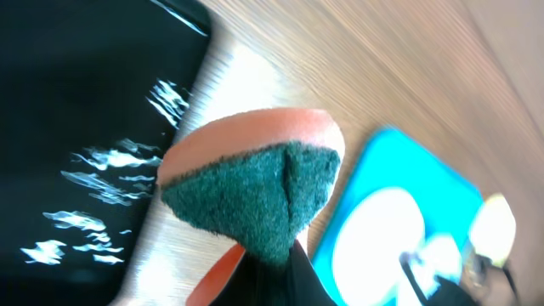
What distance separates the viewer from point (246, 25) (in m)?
0.27

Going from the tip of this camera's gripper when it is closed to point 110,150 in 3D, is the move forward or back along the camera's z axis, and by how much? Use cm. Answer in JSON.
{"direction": "forward", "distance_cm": 14.2}

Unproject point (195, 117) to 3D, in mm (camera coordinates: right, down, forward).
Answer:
(-76, -35, 268)

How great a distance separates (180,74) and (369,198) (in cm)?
31.6

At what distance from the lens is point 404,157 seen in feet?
1.42

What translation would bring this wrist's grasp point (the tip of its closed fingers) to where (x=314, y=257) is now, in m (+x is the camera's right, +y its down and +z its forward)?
(0.060, 0.114, 0.299)

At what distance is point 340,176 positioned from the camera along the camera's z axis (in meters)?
0.38

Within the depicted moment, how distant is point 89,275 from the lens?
0.25m

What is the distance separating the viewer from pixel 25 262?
22.8 centimetres

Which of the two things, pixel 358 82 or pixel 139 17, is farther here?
pixel 358 82

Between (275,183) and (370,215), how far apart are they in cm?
39.8

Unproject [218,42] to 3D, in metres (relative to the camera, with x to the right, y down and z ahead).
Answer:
(-0.052, -0.106, 0.261)

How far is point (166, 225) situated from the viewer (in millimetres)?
280

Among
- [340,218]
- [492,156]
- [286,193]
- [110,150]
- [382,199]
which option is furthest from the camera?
[492,156]

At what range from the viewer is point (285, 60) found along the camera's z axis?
0.30 metres

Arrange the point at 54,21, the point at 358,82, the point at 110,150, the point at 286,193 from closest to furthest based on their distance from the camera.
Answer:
the point at 286,193, the point at 54,21, the point at 110,150, the point at 358,82

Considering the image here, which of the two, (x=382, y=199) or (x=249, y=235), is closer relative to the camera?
(x=249, y=235)

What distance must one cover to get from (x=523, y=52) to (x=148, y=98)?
2.268 ft

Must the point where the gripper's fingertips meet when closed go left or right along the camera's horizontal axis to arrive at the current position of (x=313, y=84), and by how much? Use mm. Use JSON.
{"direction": "right", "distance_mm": 48}

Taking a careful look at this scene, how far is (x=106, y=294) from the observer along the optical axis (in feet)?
0.82

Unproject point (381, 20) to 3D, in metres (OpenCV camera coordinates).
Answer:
(0.139, -0.171, 0.351)

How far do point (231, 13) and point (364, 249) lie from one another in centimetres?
38.5

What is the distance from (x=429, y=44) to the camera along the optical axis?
0.41 metres

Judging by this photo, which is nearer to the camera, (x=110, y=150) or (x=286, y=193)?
(x=286, y=193)

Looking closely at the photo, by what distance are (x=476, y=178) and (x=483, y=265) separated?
231 mm

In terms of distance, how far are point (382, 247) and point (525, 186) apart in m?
0.54

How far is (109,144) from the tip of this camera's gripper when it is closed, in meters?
0.20
